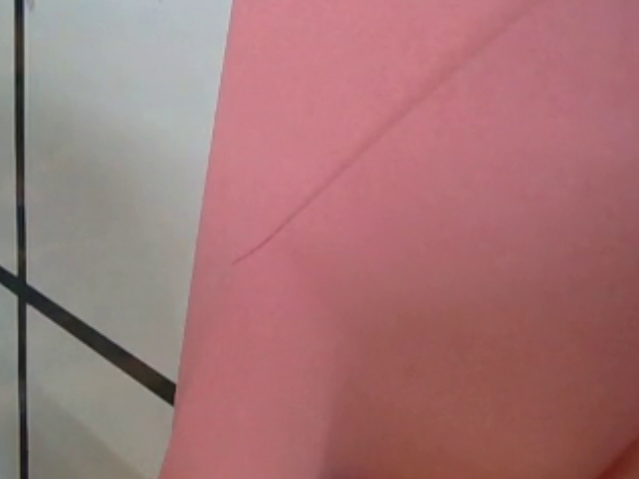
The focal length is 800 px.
Estimate the camera's range to the spot at column 223, row 298. Measure in millimetres.
=> 106 millimetres
depth from camera for the spot at column 11, row 261
Measure in millimetres.
=> 157 millimetres
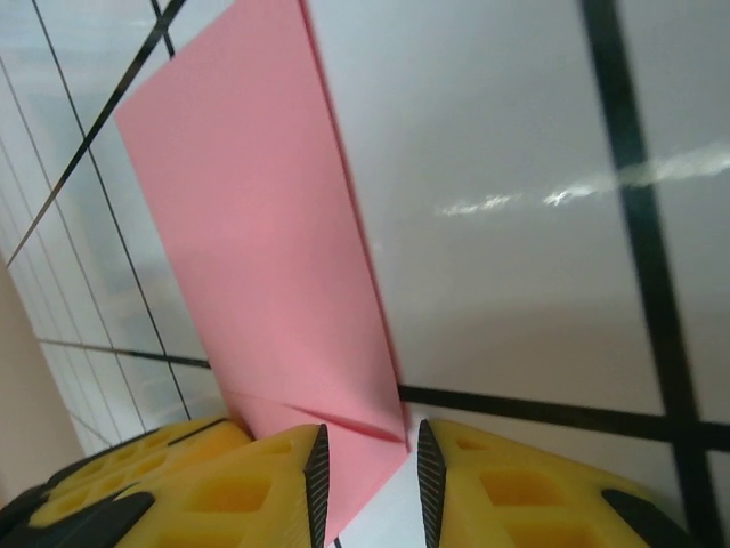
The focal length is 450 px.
Estimate the camera's range to the spot at column 268, row 352. Measure in millimetres.
=> 131 millimetres
depth from camera for the spot at column 51, row 296
Measure in millimetres.
=> 388 millimetres
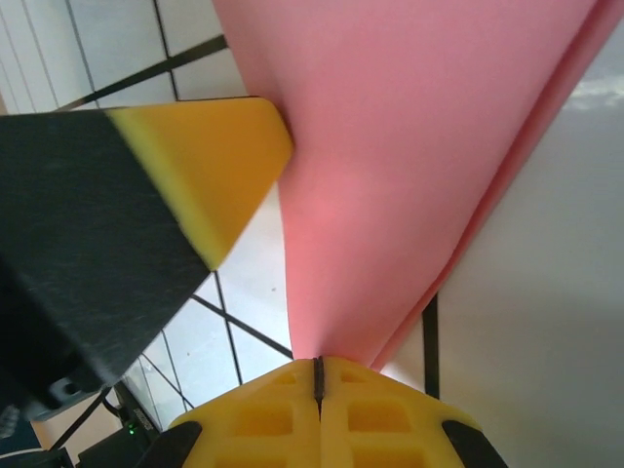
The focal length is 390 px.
Estimate the camera's range to the spot at column 532, row 330. Measure in millimetres.
=> 67 millimetres
depth from camera for the spot at column 352, row 125
Measure in millimetres.
=> 82 millimetres
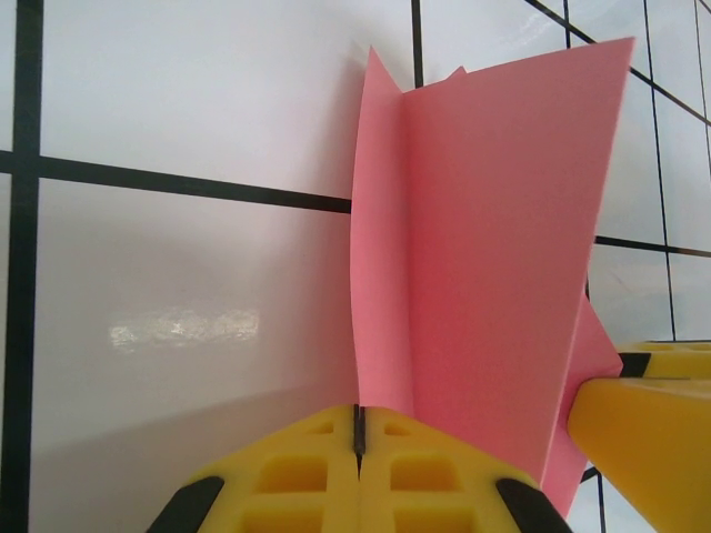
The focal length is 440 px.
Estimate the camera's range to the spot at column 176, row 62. Measure in millimetres.
=> 94 millimetres
depth from camera for the spot at column 348, row 428
Measure in millimetres.
=> 80 millimetres
